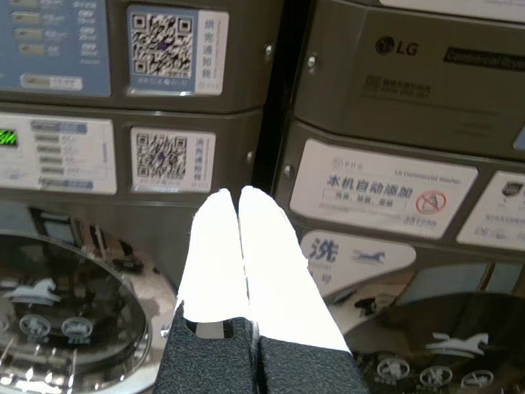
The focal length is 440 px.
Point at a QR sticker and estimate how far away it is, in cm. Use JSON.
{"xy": [170, 153], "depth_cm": 53.1}
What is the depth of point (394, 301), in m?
0.639
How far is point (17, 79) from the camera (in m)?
0.466
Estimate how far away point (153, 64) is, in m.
0.457
